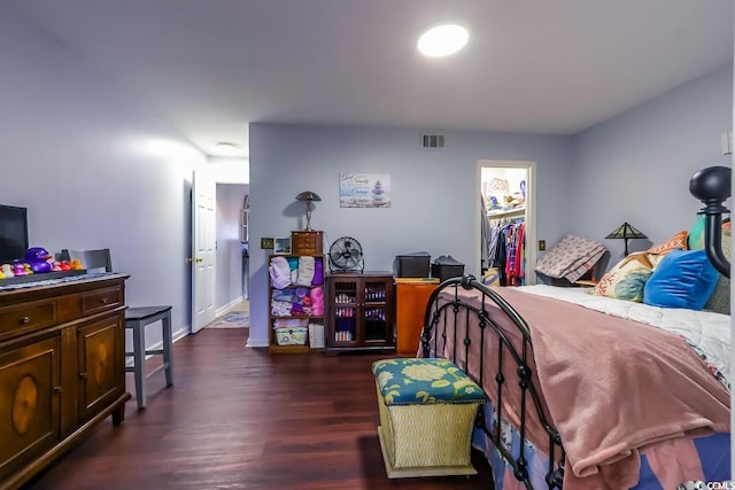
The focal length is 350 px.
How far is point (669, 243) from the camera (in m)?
2.449
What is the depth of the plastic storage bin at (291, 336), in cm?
361.7
